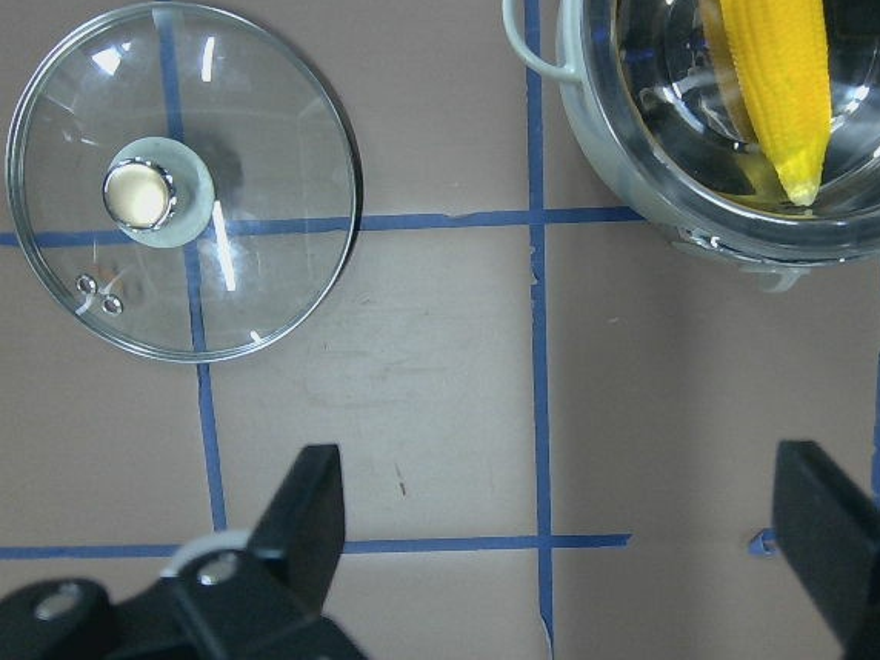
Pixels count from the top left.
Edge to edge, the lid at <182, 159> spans 9.3 inches.
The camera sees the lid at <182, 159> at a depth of 17.5 inches.
